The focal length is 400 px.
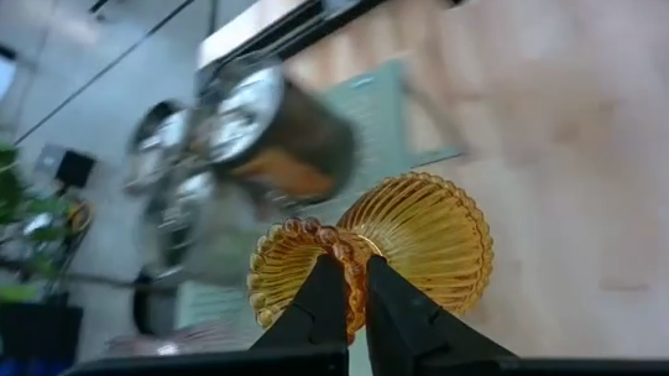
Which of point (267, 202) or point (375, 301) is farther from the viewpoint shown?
point (267, 202)

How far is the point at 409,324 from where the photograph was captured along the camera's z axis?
0.225 feet

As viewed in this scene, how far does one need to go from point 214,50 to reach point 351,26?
1.188 ft

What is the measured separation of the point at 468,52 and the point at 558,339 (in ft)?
1.021

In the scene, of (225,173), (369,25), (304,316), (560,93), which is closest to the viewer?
(304,316)

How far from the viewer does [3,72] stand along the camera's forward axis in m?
3.424

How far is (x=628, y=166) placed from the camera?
335 mm

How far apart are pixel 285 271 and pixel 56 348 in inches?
112.76

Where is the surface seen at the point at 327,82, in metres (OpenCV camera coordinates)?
(-0.011, -0.153, 0.587)

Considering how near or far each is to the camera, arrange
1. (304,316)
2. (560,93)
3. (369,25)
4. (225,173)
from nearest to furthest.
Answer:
(304,316)
(225,173)
(560,93)
(369,25)

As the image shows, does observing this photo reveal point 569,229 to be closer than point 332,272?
No

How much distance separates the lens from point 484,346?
0.061 m

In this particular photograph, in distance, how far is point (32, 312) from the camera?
2.208 metres

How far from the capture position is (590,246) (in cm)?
33.4

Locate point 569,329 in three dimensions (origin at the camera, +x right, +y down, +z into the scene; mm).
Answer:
(195, 118, 330)

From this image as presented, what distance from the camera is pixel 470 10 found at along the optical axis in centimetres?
48.2

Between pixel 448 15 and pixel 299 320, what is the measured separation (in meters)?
0.509

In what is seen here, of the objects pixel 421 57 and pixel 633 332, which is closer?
pixel 633 332

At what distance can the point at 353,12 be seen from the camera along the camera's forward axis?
1.965 ft

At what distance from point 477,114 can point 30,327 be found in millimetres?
2722

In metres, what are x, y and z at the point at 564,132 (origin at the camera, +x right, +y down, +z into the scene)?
(0.211, -0.050, 0.372)

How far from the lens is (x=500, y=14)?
458mm

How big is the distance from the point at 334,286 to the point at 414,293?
17mm
